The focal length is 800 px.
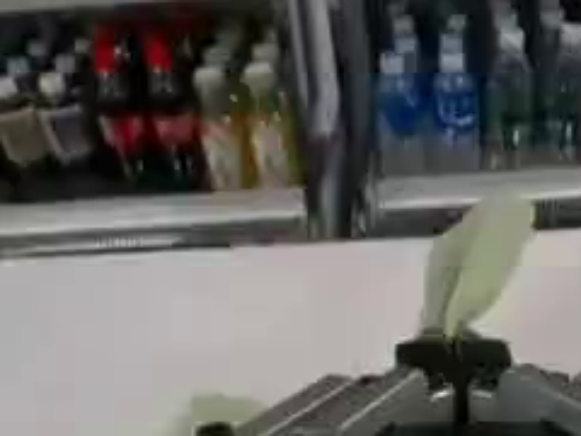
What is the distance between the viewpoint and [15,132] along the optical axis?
1.203 m

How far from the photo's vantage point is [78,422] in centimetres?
32.1

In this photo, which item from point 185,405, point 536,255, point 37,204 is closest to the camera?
point 185,405

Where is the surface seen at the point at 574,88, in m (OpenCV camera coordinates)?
(0.388, -0.176, 1.043)

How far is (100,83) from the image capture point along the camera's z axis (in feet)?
3.813

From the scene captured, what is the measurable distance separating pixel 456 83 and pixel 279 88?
0.803 feet

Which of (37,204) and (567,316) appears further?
(37,204)

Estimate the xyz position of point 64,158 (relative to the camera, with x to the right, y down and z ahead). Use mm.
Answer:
(-317, -87, 1225)

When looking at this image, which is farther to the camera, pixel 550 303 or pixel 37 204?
pixel 37 204

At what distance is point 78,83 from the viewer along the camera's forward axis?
47.41 inches

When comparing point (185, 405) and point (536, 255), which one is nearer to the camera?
point (185, 405)

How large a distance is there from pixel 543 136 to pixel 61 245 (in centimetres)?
69.8

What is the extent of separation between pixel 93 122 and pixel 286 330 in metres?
0.921

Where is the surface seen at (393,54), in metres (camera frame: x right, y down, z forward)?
(0.145, -0.228, 1.106)

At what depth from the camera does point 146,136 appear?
3.892ft

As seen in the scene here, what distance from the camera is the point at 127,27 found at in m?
1.238

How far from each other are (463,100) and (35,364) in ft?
2.730

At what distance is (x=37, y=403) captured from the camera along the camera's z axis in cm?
33.5

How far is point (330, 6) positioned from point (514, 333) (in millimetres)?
764

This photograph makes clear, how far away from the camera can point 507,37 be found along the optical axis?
3.420ft

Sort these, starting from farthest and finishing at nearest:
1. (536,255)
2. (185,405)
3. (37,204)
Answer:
1. (37,204)
2. (536,255)
3. (185,405)

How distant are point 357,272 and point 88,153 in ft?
3.021

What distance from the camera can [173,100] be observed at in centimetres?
114.9
